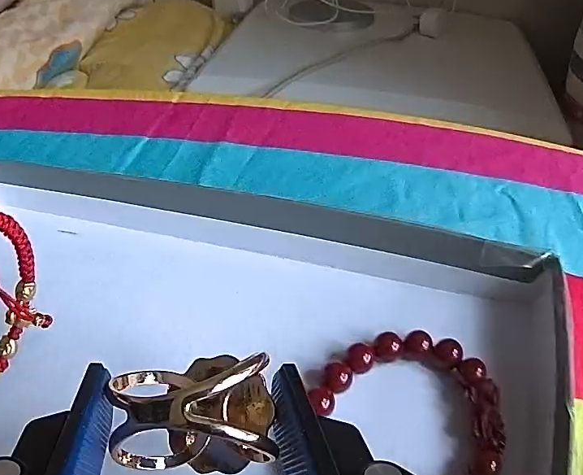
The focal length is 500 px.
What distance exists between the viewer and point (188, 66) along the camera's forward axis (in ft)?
2.415

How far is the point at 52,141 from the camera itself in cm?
30.1

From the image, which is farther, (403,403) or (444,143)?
(444,143)

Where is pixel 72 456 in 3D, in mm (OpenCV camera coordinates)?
(-38, 40, 77)

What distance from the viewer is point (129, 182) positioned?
220mm

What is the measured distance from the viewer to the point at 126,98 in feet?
1.095

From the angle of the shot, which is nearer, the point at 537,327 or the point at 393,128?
the point at 537,327

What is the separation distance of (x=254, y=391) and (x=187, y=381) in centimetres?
1.7

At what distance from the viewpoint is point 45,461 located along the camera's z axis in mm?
76

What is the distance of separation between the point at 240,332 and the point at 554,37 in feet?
3.137

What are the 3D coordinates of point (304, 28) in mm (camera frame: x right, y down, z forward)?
(33, -347, 787)

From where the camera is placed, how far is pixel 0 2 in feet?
2.354

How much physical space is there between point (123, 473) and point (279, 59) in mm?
645

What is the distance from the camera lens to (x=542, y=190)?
0.258 m

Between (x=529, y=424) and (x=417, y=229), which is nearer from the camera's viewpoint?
(x=529, y=424)

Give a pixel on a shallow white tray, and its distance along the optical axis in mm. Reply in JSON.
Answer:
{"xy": [533, 281], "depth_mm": 186}

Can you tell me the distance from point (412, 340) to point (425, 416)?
2.8cm

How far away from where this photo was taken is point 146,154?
0.934ft
